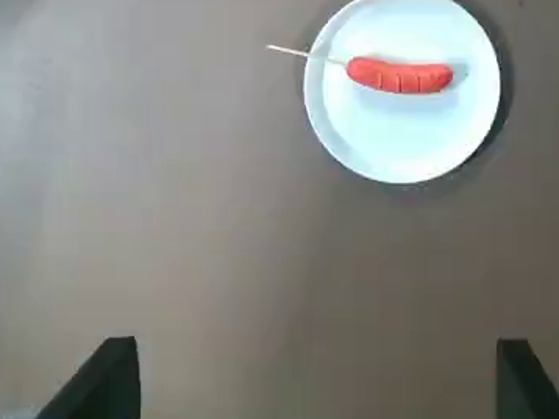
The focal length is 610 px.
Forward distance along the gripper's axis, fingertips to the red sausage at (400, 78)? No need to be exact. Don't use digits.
Forty-one centimetres
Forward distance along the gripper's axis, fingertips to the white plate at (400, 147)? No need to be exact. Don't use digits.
Forty-four centimetres
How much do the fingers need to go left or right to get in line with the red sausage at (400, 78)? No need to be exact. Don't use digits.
Right five centimetres
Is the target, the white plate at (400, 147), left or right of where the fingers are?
Right
